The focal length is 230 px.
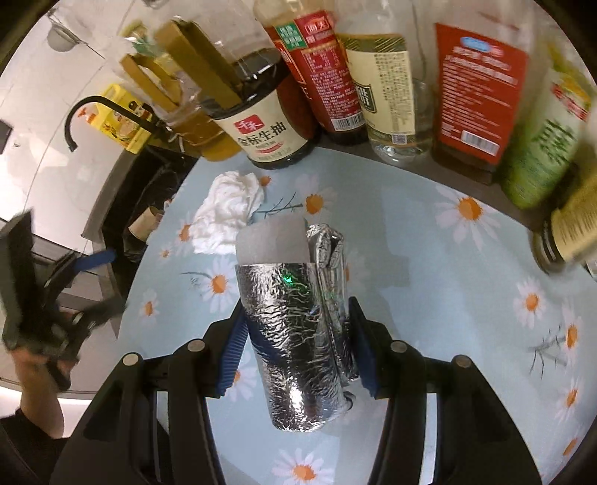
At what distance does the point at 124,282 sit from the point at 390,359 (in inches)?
20.17

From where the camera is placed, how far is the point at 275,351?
0.294 ft

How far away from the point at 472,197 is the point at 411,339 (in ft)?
0.441

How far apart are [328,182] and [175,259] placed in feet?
0.743

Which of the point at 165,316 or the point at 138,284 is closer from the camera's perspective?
the point at 165,316

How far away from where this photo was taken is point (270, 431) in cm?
16.7

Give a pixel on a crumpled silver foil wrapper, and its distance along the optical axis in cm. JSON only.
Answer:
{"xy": [295, 328], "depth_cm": 8.8}

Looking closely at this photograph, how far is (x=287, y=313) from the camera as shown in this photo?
8.9 centimetres

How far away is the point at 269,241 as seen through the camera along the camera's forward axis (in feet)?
0.311

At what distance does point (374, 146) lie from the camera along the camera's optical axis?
195 millimetres

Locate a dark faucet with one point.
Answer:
[69, 127]

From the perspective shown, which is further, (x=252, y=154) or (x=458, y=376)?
(x=252, y=154)

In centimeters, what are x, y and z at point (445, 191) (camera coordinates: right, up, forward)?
(13.4, 5.0, 17.0)

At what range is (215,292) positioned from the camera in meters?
0.241

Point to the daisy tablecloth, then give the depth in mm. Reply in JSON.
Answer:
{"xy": [429, 268], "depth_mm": 160}

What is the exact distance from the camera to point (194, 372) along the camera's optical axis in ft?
0.201

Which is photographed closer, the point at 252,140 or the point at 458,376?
the point at 458,376

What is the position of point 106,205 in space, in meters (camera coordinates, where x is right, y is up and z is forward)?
(-0.619, 0.137, 0.551)

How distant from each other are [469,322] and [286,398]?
0.482ft

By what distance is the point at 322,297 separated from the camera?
0.303ft
